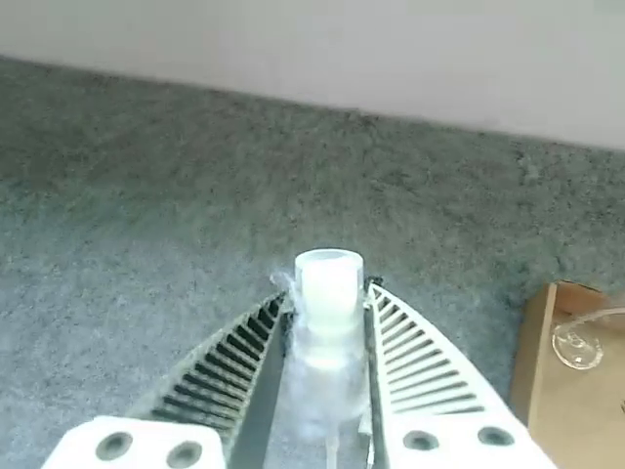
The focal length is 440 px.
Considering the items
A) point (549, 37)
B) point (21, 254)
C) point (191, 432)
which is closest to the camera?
point (191, 432)

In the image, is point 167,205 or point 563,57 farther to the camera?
point 167,205

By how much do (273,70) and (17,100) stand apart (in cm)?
24.7

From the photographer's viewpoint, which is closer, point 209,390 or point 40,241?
point 209,390

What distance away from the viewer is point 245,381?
98 mm

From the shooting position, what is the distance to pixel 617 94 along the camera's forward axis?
0.344 metres

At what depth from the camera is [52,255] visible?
0.359 metres

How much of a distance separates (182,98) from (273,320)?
1.148ft

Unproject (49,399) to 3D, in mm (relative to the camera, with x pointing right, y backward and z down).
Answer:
(-189, -317, 119)

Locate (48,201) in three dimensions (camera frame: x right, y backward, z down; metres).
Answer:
(-0.224, -0.377, -0.027)

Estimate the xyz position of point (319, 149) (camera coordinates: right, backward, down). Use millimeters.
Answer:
(7, -396, -75)

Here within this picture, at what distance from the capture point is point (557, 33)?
306mm

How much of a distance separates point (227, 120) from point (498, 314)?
0.285 m

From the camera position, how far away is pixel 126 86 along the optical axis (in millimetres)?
421

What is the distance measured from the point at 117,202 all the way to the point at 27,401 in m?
0.163

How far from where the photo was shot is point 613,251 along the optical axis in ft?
1.180

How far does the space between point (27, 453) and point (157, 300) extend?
13.3 centimetres

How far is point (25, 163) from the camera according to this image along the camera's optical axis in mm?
391

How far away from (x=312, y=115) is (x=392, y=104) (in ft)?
0.238

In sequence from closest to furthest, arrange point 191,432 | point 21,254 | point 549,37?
1. point 191,432
2. point 549,37
3. point 21,254

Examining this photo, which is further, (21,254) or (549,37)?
(21,254)

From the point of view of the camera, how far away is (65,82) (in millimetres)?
423

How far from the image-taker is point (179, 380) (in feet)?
0.309
